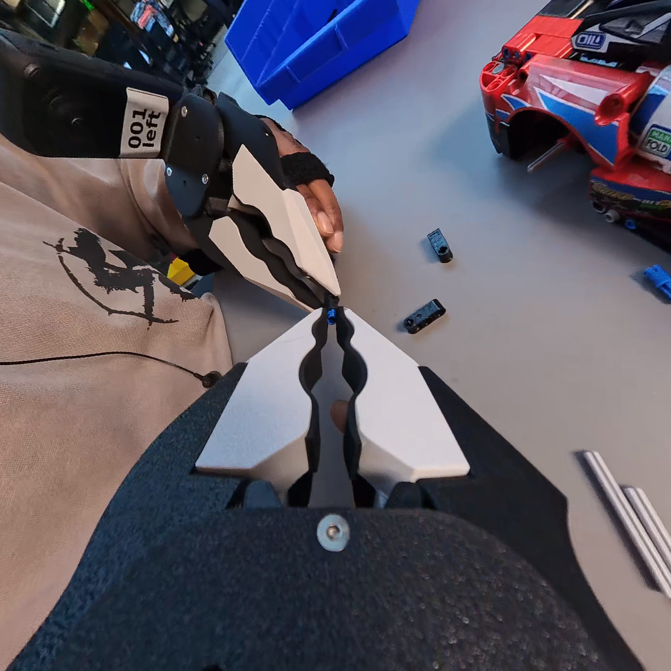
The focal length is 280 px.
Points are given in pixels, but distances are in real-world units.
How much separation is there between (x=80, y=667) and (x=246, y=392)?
0.178 ft

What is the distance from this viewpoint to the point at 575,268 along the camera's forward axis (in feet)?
0.420

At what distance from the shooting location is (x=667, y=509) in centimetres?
8.9

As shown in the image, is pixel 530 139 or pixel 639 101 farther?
pixel 530 139

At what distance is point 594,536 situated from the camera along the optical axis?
96mm

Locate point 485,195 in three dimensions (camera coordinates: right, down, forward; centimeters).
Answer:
(9.0, -8.4, 16.9)

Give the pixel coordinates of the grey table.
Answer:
[472,399]

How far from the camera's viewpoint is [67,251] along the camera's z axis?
0.758 feet

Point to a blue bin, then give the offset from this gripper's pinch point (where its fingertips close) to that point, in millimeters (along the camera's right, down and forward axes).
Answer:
(316,47), offset (-21, -301, 156)

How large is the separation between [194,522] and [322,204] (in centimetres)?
17.9

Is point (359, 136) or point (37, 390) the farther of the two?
point (359, 136)

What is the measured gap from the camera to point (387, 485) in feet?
0.232

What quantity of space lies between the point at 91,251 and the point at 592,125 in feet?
1.124

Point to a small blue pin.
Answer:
[330,315]

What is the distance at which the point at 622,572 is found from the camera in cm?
9.0

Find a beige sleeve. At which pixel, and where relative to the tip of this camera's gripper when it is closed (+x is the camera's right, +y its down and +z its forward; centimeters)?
[91,363], offset (-16.7, 3.3, 3.9)

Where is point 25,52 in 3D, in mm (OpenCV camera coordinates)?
(-126, -115, 114)

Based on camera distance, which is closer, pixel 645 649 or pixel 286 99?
pixel 645 649

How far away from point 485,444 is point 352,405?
0.034m

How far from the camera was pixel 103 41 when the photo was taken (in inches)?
160.09

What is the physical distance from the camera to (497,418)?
12.5cm
